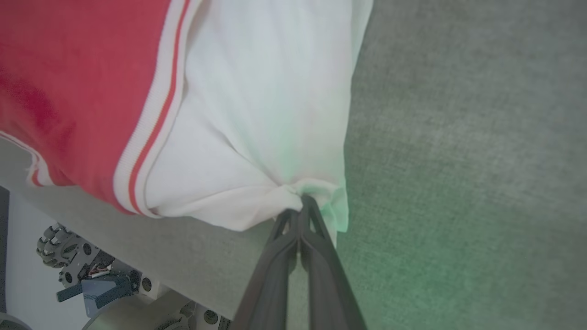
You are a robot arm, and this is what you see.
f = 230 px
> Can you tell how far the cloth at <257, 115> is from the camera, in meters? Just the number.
0.101
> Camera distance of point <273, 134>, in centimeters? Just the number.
10.0
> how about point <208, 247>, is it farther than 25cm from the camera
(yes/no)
No.
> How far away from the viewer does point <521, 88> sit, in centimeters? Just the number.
7.7
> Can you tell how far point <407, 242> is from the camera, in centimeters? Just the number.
9.6
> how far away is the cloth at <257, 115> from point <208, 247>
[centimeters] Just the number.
8.2
